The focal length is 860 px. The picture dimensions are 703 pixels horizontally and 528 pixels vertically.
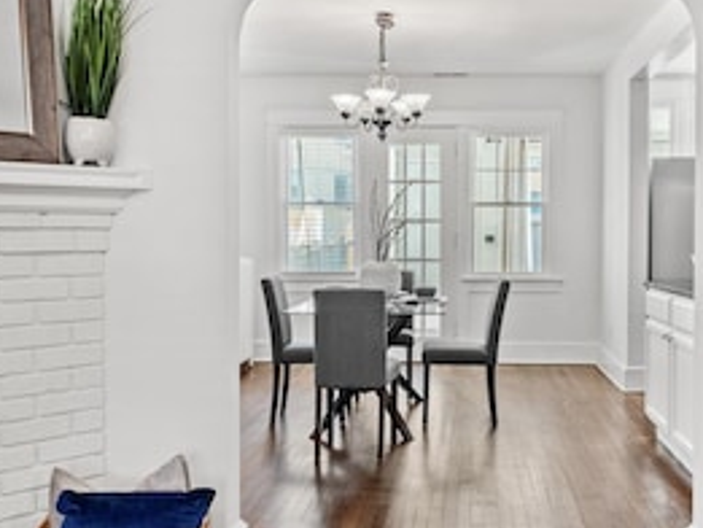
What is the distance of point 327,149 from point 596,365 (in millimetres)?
3002

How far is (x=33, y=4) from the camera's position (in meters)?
2.74

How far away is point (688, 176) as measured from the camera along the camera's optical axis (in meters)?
5.04

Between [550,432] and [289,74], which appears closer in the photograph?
[550,432]

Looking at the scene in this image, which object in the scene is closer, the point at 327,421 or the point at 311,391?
the point at 327,421

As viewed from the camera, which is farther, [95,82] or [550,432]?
[550,432]

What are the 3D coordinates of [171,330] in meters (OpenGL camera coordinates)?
(-0.58, -0.22, -2.93)

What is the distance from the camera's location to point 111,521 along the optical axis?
263 centimetres

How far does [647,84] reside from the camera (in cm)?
592

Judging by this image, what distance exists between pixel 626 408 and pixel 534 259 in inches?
82.8

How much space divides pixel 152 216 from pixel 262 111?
15.9ft

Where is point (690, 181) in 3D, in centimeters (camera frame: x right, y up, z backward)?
(208, 50, -500)

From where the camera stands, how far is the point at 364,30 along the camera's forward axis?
5.87 meters

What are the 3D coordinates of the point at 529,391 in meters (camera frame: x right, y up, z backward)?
(1.31, -0.93, -6.16)

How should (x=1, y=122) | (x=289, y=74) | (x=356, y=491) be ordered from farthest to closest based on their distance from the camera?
1. (x=289, y=74)
2. (x=356, y=491)
3. (x=1, y=122)

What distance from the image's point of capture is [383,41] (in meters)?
6.02

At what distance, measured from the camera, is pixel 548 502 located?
3.69 metres

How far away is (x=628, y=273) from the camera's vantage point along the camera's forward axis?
612 centimetres

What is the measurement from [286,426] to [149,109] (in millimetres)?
2767

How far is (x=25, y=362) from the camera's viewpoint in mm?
2801

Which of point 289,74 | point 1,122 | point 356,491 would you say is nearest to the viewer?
point 1,122

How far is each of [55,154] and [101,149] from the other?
15cm

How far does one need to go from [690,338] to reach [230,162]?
2.39 m
